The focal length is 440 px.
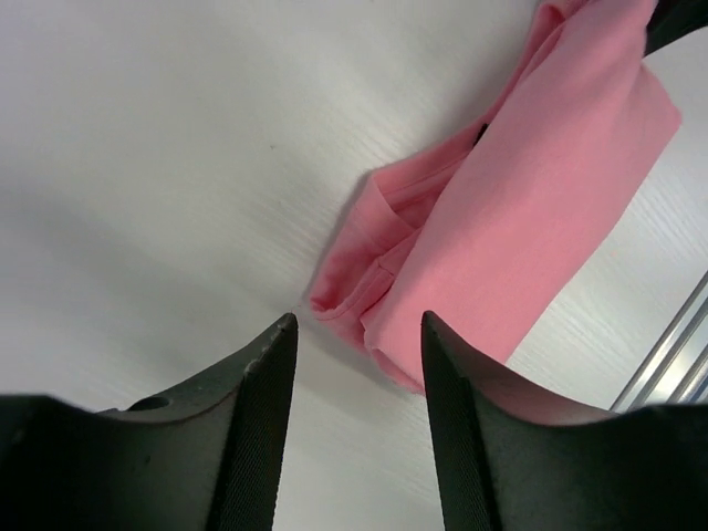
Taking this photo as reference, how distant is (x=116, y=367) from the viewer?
20.9 cm

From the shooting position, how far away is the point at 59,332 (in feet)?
0.65

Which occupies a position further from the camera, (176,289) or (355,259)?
(355,259)

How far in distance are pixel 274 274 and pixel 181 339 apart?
2.20 inches

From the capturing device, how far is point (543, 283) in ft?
0.72

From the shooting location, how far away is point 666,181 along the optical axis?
0.946 ft

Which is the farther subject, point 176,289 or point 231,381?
point 176,289

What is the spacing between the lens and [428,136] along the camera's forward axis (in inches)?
9.21

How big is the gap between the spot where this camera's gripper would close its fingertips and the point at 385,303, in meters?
0.05

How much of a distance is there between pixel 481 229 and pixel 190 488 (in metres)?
0.16

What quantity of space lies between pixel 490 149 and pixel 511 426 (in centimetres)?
16.5

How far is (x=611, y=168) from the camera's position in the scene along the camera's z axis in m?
0.22

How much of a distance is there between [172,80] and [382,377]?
188mm

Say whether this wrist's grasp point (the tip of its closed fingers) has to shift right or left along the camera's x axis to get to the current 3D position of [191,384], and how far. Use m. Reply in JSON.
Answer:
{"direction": "left", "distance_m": 0.032}

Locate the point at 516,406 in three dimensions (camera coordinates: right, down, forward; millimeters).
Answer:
(27, 24, 75)

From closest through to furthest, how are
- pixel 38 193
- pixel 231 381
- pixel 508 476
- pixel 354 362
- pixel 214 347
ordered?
1. pixel 508 476
2. pixel 231 381
3. pixel 38 193
4. pixel 214 347
5. pixel 354 362

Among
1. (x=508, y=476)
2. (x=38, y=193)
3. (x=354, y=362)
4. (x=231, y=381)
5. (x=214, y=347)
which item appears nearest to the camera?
(x=508, y=476)

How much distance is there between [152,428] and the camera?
4.8cm

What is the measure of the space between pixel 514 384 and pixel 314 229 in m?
0.15

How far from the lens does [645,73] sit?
0.23m

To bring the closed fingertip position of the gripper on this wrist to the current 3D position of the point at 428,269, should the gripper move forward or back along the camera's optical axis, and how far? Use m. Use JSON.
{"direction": "forward", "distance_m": 0.044}

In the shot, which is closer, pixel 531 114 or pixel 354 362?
pixel 531 114

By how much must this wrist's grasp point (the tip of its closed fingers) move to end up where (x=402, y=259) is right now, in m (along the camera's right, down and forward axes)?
(0.023, -0.023, 0.075)

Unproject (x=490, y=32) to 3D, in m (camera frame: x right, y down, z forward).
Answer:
(0.071, -0.127, 0.233)

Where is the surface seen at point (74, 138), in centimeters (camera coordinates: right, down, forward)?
(-12.4, -5.6, 18.7)

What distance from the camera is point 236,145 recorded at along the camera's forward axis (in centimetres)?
20.7

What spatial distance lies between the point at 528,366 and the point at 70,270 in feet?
0.87
